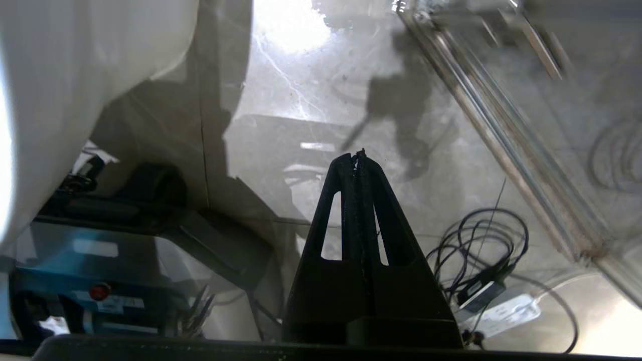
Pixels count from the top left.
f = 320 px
Camera-to-point x=187, y=20 range? 43.7 cm
What's the depth of point x=572, y=314 in this frame? 67.4 cm
Please report the distance between the lens and point x=521, y=342. 73.0 cm
Point x=595, y=178 closer than 90 cm to the lens? yes
Determine whether point x=549, y=279 is positioned farther from the camera than point x=212, y=285. yes
Tell me the distance from the viewpoint to point x=408, y=60. 49.5 cm
